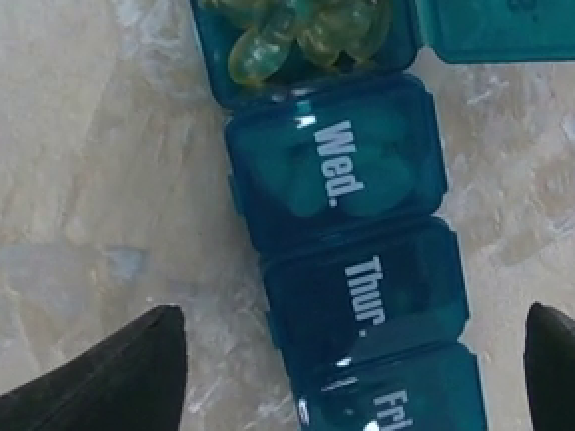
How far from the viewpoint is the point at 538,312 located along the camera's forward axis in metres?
0.139

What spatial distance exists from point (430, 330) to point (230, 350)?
47mm

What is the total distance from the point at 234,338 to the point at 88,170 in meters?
0.049

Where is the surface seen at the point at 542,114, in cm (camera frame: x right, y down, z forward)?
(5.7, -2.3, 17.3)

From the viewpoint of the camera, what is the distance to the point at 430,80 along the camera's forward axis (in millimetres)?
168

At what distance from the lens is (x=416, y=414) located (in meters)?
0.163

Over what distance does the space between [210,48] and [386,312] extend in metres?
0.061

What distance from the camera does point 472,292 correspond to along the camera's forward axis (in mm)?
183

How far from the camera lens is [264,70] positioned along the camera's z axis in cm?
14.3

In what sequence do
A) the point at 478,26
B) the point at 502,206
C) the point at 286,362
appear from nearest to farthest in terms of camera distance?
1. the point at 478,26
2. the point at 286,362
3. the point at 502,206

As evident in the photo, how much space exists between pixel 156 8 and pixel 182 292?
5.9 centimetres

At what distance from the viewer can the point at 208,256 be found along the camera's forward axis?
0.172 metres

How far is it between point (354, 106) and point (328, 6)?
0.018 metres

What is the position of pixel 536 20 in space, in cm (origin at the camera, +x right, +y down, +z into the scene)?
(4.0, -3.1, 12.3)

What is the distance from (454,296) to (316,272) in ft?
0.097

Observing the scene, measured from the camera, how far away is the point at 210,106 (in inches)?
6.39

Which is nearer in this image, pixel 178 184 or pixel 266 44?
pixel 266 44

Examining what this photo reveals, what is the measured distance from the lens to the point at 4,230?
0.538 ft

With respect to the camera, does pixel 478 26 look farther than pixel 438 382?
No

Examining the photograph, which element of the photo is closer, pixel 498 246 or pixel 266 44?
pixel 266 44

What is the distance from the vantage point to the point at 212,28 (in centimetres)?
14.0

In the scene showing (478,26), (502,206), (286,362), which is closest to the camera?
(478,26)

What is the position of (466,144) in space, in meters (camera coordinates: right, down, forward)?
(0.040, -0.016, 0.173)
